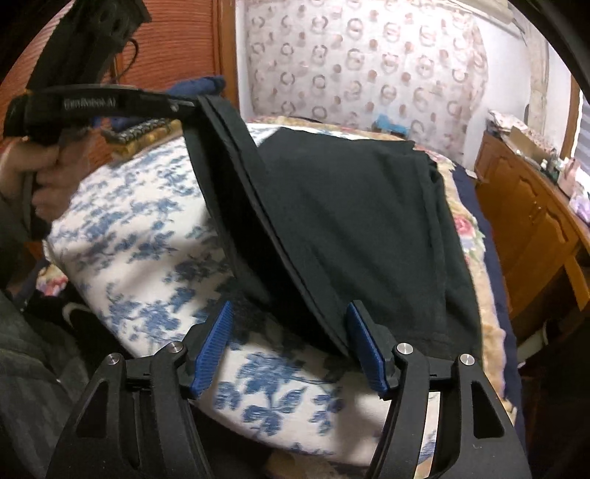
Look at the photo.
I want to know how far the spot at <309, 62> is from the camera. Maybe 161.0 cm.
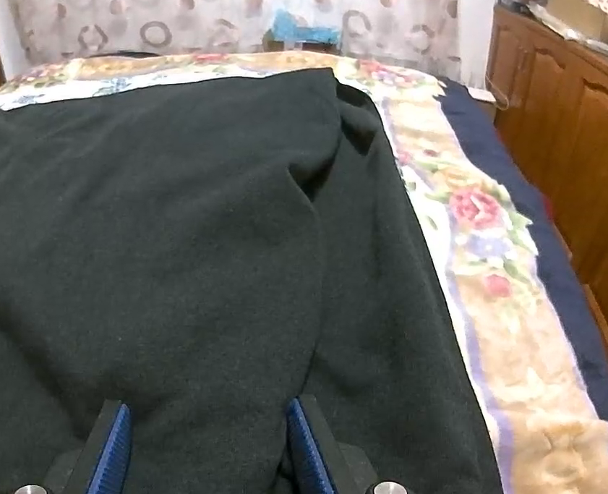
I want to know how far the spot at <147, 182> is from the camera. Maybe 18.8 cm.
